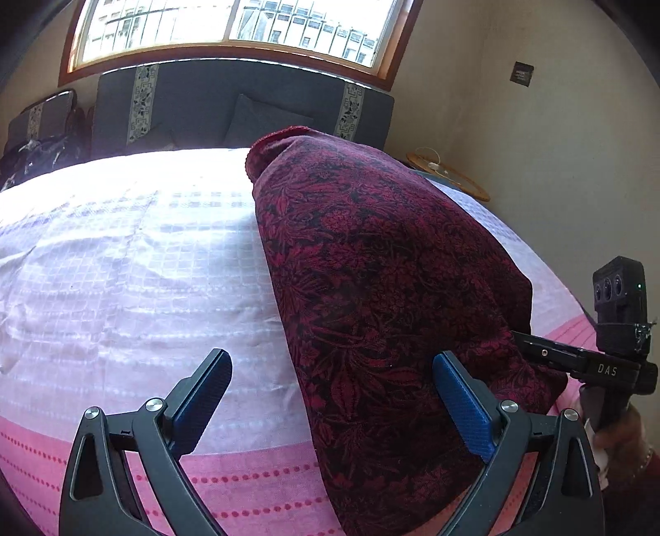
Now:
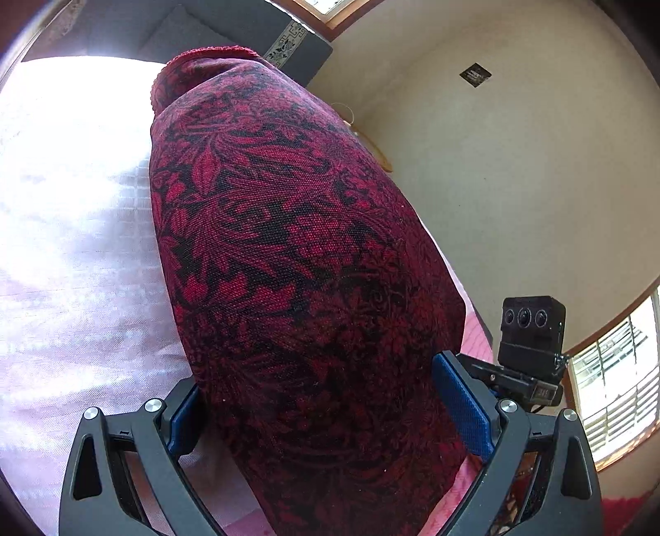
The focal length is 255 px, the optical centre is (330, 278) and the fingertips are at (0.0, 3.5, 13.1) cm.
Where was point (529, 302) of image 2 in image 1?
[608, 270]
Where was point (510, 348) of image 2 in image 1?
[602, 328]
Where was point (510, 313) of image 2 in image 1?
[598, 288]
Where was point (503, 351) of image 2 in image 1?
[599, 334]
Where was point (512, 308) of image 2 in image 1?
[598, 282]
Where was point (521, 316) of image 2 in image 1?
[605, 289]
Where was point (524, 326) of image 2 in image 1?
[608, 299]
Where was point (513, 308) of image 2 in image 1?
[599, 282]
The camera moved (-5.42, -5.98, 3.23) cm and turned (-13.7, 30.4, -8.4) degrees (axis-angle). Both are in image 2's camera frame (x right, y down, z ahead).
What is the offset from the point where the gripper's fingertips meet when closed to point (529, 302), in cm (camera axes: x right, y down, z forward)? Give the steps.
Match in image 1: (608, 270)
Lens distortion: too large to triangulate
Depth ≈ 22.2 cm
Right of the camera ≈ 22.4 cm
Down from the camera ≈ 2.7 cm
From the fingertips = (right, down, depth) − fingertips = (22.4, 2.7, 22.2) − (0.0, 3.5, 13.1) = (22.4, -0.8, 9.1) cm
Would closing now pinch that exact spot? no
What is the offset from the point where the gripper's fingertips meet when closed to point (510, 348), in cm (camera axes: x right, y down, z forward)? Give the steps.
Match in image 1: (602, 328)
Lens distortion: too large to triangulate
Depth ≈ 23.8 cm
Right of the camera ≈ 21.2 cm
Down from the camera ≈ 8.2 cm
From the fingertips = (right, down, depth) − fingertips = (21.2, 8.2, 23.8) − (0.0, 3.5, 13.1) = (21.2, 4.7, 10.7) cm
Would closing now pinch that exact spot? no
